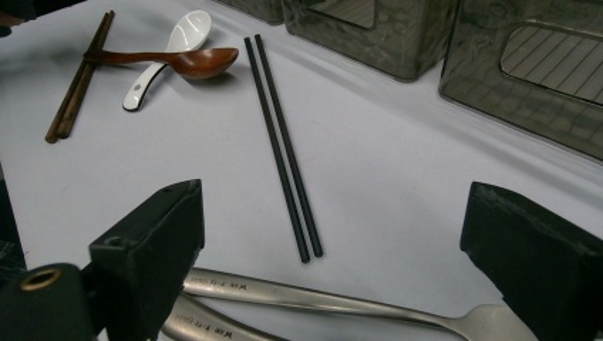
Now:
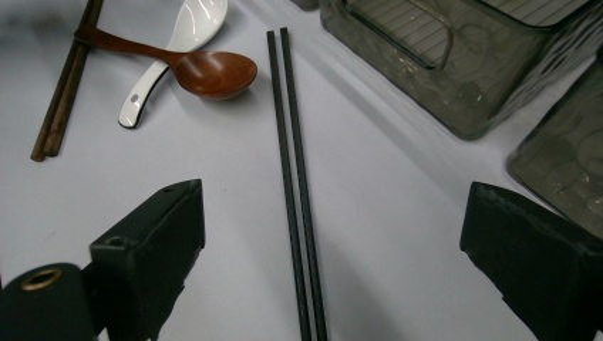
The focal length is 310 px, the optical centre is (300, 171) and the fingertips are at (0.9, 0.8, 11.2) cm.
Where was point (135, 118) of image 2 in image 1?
[137, 103]
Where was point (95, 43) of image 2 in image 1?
[101, 60]
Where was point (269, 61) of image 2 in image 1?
[248, 57]
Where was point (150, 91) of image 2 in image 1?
[149, 82]
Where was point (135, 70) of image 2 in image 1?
[136, 75]
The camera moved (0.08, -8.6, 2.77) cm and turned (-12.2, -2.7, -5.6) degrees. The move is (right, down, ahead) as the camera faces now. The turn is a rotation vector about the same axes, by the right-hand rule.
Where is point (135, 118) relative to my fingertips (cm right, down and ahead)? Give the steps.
In image 1: (137, 103)
Lens distortion: small
Corrected for the turn = (137, 103) rotated by (12.2, 2.7, 5.6) degrees = (154, 16)
Shift in y = 16 - 118 = -102 px
Pixels from centre = 16 - 171 = -155 px
Depth = (focal length × move down - pixels from centre × move ahead) / shift = (310 × (-8.6) - (-155) × 2.77) / (-102) = (-2666 - (-429.35)) / (-102) = -2236.65 / (-102) = 21.9 cm
Right of the camera = (x - centre x) × depth / focal length = (135 - 300) × 21.9 / 310 = -11.7 cm
Down from the camera = (y - centre y) × depth / focal length = (118 - 171) × 21.9 / 310 = -3.7 cm
Offset = (right, down, depth) - fingertips = (-11.7, -3.7, 21.9) - (0.9, 0.8, 11.2) = (-12.6, -4.5, 10.7) cm
Would the fingertips close on that exact spot? no
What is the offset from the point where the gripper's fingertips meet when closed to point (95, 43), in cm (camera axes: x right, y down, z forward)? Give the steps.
In image 1: (101, 60)
Lens distortion: small
Corrected for the turn = (101, 60) rotated by (12.2, 2.7, 5.6) degrees = (116, -38)
Shift in y = -38 - 43 = -81 px
Pixels from centre = -38 - 171 = -209 px
Depth = (focal length × move down - pixels from centre × move ahead) / shift = (310 × (-8.6) - (-209) × 2.77) / (-81) = (-2666 - (-578.93)) / (-81) = -2087.07 / (-81) = 25.8 cm
Right of the camera ≈ -17.2 cm
Down from the camera ≈ -10.8 cm
Offset = (right, down, depth) - fingertips = (-17.2, -10.8, 25.8) - (0.9, 0.8, 11.2) = (-18.1, -11.6, 14.6) cm
Would the fingertips close on that exact spot? no
